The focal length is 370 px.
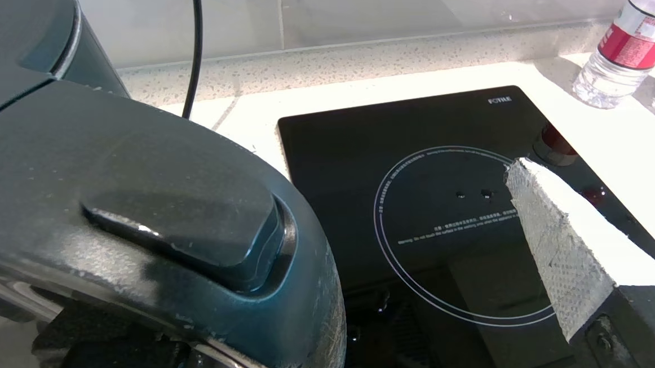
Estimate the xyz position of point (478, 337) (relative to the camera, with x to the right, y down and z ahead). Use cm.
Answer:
(12.0, 12.2, 28.2)

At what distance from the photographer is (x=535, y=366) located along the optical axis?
26.9 cm

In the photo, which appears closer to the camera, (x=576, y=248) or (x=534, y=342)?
(x=576, y=248)

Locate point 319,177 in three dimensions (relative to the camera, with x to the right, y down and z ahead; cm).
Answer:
(-0.8, -0.7, 37.5)

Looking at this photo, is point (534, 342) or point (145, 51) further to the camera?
point (145, 51)

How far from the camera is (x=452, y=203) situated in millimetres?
361

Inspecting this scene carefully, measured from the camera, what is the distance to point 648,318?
0.065 meters

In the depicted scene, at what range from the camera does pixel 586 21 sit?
21.25 inches

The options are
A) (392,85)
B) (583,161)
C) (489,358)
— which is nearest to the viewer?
(489,358)

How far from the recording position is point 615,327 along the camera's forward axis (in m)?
0.072

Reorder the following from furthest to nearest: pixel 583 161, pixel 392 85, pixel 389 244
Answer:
pixel 392 85 > pixel 583 161 > pixel 389 244

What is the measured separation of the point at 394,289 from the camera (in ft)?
0.998

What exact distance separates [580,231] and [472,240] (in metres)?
0.267

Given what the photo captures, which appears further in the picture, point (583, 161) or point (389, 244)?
point (583, 161)

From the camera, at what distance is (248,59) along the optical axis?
0.450m

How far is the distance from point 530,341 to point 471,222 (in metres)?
0.112

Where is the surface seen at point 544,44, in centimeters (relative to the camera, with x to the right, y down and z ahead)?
(32.7, -20.9, 53.7)

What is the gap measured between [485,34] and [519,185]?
48.4 cm

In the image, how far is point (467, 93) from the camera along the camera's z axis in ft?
1.549

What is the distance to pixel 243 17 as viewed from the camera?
417 millimetres

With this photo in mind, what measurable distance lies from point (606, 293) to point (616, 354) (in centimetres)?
1.2

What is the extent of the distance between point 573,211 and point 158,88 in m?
0.453

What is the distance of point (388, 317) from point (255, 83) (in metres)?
0.319
